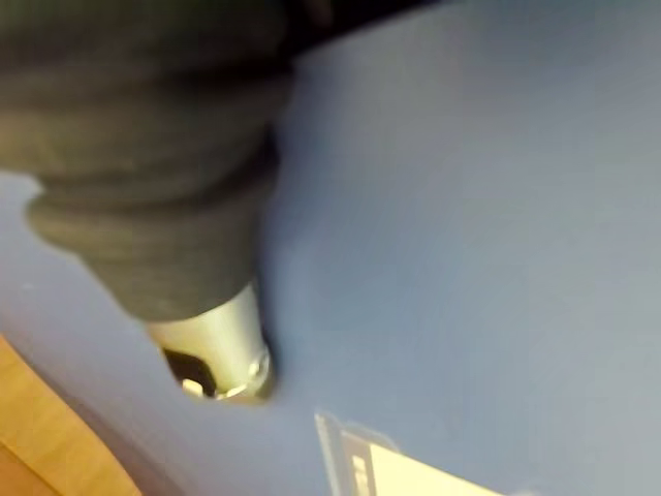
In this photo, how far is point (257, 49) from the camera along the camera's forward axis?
2.33 inches

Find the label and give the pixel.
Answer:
[414,475]
